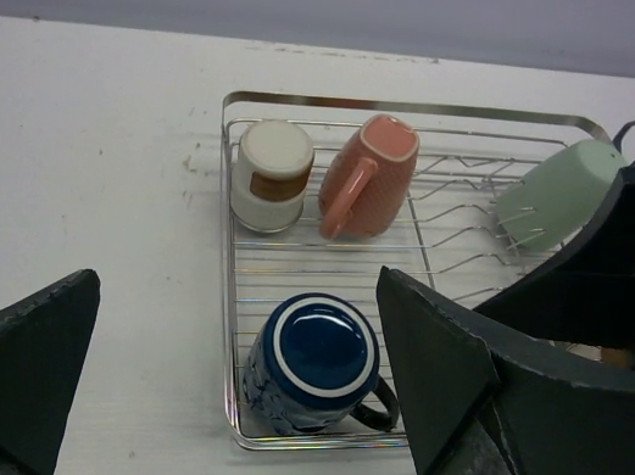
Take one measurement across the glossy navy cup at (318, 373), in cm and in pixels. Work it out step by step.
Real size ~ 9.3 cm
Edges: (316, 293), (321, 429)
Size in the image = sqrt((321 - 316)**2 + (429 - 293)**2) = 136 px
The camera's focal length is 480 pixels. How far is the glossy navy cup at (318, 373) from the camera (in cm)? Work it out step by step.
Distance = focal length * real size / size in the image = 480 * 9.3 / 136 = 32.8 cm
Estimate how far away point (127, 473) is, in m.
0.358
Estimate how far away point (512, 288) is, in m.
0.266
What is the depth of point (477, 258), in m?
0.512
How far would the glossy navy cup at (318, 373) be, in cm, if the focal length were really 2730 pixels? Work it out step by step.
Distance = focal length * real size / size in the image = 2730 * 9.3 / 136 = 186.7 cm
